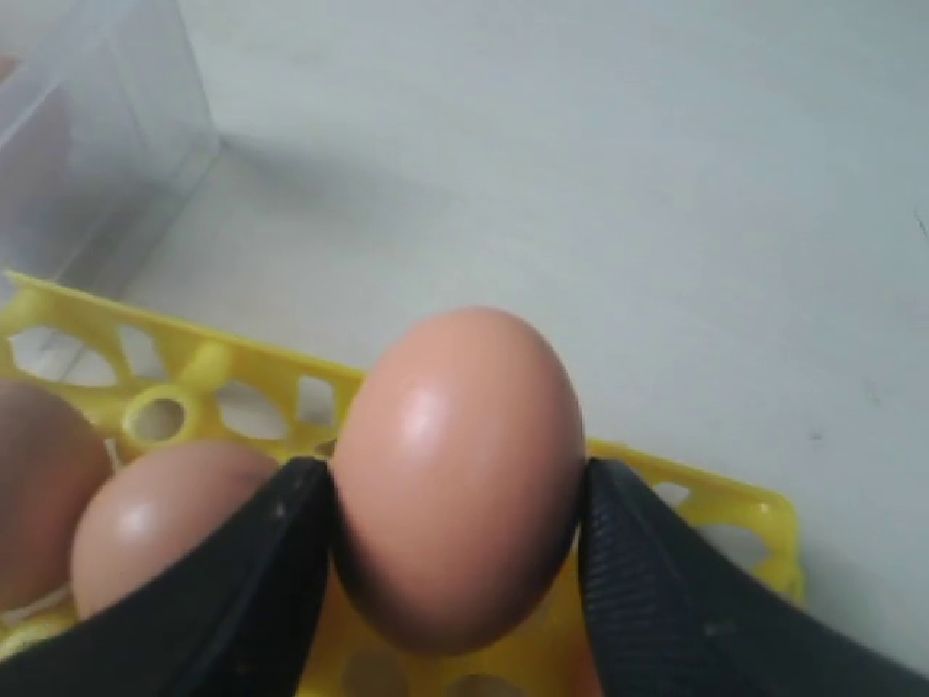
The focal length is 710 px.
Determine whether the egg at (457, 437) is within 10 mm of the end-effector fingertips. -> nope
